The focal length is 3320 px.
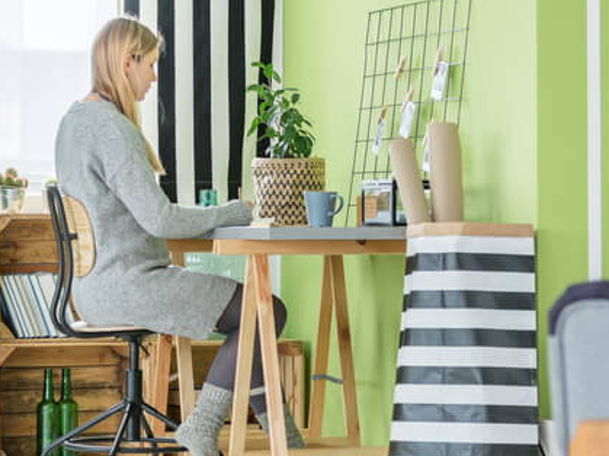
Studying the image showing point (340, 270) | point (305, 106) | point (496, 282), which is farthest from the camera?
point (305, 106)

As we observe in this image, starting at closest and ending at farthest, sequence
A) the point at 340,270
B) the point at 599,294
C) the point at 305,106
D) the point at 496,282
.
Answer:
the point at 599,294, the point at 496,282, the point at 340,270, the point at 305,106

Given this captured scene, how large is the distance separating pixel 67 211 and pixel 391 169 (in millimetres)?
1149

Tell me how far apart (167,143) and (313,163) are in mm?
2519

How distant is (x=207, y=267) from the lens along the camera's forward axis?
12.8 meters

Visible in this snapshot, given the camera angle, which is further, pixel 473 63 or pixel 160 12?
pixel 160 12

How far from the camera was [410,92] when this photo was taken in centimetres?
1054

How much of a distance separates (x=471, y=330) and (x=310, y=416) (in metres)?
2.49

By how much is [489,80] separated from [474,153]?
27 cm

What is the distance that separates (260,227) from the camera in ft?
30.0

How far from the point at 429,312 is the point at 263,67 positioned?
251cm

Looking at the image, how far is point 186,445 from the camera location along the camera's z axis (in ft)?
31.8

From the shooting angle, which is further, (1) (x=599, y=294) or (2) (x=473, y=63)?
(2) (x=473, y=63)

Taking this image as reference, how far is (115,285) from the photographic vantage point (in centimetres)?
977

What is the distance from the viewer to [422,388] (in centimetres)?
898

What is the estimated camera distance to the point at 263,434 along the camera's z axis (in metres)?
11.3

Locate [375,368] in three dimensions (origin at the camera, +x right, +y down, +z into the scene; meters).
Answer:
(0.24, 0.47, 11.02)

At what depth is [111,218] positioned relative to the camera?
32.1 ft

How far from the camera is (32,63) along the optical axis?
12.5m

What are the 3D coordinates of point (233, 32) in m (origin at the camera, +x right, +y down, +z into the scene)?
(-0.28, -0.76, 12.90)

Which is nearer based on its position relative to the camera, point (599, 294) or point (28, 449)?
point (599, 294)

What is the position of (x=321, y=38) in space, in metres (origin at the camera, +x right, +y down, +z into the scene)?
(0.06, -0.70, 12.19)

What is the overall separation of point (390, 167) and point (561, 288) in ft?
5.75
